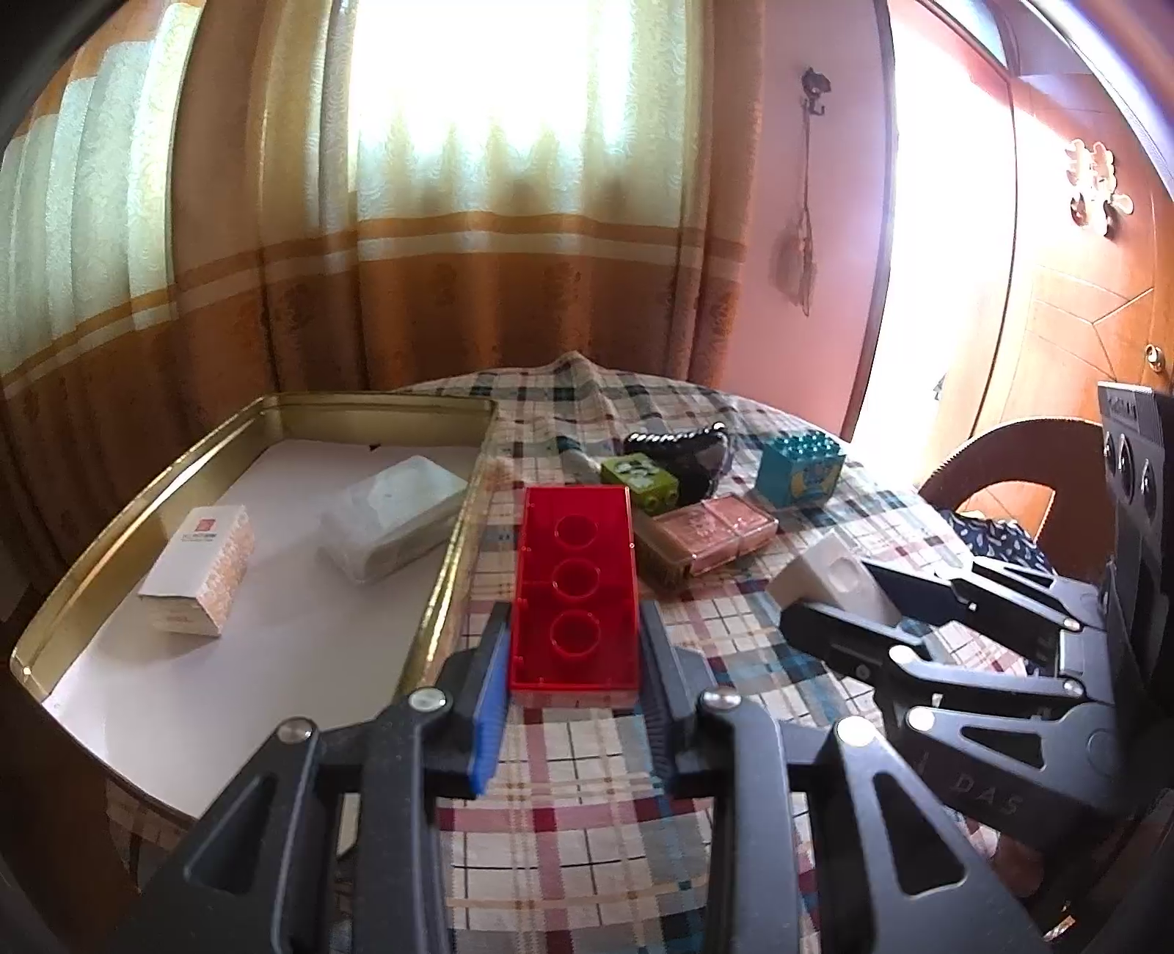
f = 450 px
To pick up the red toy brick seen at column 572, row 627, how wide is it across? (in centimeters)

3.1 centimeters.

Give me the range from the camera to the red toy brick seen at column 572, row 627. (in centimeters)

10.7 centimeters.

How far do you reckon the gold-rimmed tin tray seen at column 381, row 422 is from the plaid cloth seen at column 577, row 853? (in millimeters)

293 millimeters.

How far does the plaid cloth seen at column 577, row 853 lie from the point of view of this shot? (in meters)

0.112 meters.

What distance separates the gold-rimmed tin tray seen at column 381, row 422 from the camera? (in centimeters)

30.3 centimeters.

